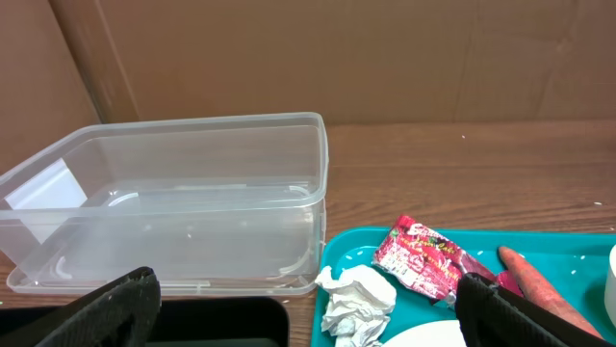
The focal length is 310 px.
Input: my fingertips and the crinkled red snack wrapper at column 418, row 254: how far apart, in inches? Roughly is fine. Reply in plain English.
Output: The crinkled red snack wrapper at column 418, row 254 sits 9 inches from the gripper's fingertips.
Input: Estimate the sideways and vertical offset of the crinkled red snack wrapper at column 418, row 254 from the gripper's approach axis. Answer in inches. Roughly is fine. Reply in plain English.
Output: In the gripper frame, pointing the fingers straight at the crinkled red snack wrapper at column 418, row 254 calls for a shift of 4 inches to the right and 5 inches down.
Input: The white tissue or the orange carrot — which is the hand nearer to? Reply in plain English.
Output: Weighing the white tissue against the orange carrot, the one closer to the hand is the white tissue.
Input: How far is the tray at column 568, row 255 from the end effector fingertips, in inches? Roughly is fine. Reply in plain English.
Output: The Euclidean distance from the gripper fingertips to the tray is 13 inches.
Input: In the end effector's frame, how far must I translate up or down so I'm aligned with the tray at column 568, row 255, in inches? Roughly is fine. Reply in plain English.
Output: In the gripper's own frame, the vertical correction needed to align with the tray at column 568, row 255 is 5 inches down.
